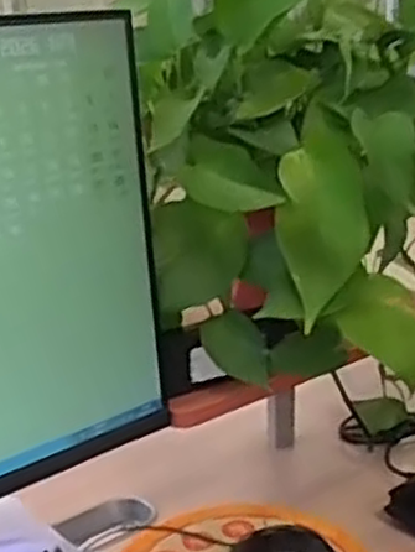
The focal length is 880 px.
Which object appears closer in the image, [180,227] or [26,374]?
[26,374]

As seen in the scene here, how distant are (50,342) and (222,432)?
35.3 centimetres

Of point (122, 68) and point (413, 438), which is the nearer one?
point (122, 68)

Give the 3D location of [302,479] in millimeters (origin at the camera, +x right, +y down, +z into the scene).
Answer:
(100, 213, 908)

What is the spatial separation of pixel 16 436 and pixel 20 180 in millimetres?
180

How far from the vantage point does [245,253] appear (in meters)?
0.697

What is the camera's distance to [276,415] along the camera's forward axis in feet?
3.039

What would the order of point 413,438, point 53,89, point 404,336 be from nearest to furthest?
point 53,89 → point 404,336 → point 413,438

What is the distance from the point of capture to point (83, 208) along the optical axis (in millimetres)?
631

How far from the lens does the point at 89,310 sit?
65.3 cm

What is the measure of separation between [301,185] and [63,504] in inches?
18.12

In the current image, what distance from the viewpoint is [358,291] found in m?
0.679

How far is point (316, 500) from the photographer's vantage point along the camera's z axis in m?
0.873

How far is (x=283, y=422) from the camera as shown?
926 mm

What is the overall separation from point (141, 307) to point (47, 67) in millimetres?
189

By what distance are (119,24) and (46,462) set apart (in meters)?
0.316

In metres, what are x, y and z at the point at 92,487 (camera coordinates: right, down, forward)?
(-0.122, 0.223, 0.919)

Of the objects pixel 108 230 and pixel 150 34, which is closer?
pixel 108 230

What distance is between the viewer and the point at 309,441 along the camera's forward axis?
3.061 ft

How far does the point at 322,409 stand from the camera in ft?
3.111

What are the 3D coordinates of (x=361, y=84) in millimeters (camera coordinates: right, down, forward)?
(123, -152, 730)

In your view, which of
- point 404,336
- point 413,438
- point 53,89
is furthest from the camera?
point 413,438

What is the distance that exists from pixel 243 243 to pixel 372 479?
30.4cm
